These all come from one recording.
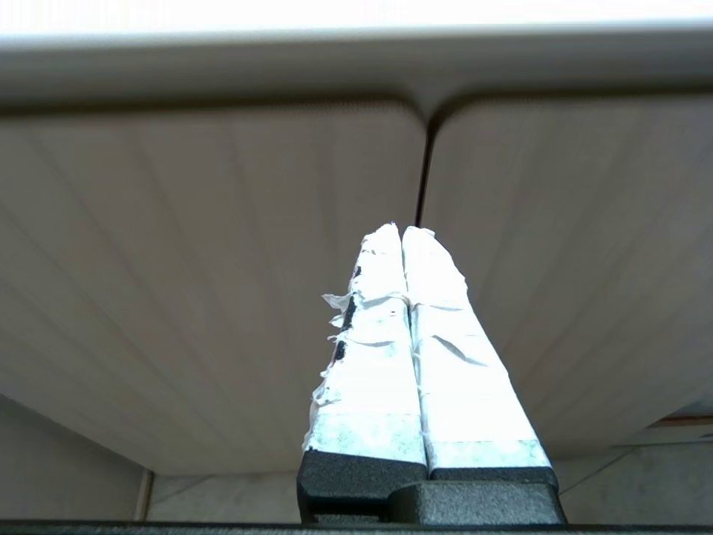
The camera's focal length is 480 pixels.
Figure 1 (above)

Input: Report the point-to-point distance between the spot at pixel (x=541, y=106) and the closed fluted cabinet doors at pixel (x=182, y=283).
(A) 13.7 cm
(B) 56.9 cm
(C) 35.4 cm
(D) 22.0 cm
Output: D
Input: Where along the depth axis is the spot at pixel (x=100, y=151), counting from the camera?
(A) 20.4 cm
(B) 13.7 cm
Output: A
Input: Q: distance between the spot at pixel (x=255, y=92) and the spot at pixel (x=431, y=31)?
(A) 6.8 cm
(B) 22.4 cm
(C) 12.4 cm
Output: A
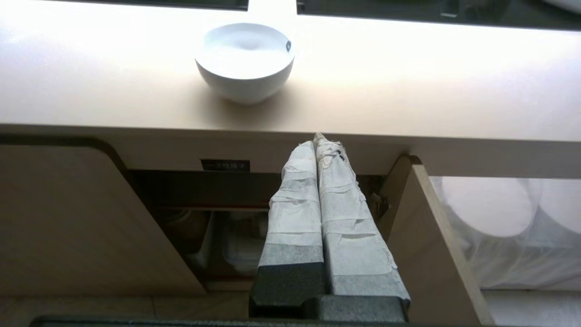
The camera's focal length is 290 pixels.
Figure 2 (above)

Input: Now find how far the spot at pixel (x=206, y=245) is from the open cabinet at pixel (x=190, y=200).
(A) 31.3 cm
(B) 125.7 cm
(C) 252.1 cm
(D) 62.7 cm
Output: A
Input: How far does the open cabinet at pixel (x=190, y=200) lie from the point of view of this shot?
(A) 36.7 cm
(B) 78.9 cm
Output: B
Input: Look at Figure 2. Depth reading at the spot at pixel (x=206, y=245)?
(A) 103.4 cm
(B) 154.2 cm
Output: A
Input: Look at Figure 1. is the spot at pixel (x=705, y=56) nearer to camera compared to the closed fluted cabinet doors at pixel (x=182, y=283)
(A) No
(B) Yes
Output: B
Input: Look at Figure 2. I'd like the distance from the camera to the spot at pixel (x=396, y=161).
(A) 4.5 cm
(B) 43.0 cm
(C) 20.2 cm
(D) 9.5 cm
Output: B
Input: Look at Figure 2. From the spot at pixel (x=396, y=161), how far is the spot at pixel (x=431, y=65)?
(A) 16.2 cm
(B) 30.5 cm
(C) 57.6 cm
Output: A
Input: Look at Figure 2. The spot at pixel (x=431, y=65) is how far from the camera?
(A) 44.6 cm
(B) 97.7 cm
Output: A
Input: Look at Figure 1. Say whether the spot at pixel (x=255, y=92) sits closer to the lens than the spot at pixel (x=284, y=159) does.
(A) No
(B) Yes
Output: B
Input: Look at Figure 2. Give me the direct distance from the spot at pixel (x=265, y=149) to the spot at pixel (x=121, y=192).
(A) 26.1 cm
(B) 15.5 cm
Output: A
